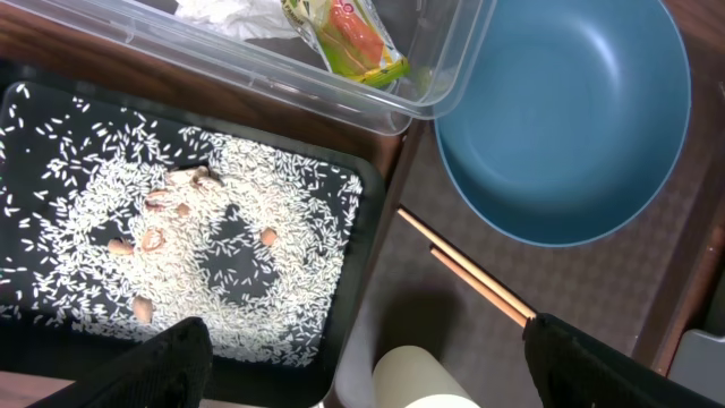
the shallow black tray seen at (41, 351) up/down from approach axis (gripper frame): 13.1 cm down
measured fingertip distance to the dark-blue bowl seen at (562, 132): 29.0 cm
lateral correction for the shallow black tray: left
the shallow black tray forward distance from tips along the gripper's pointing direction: 11.1 cm
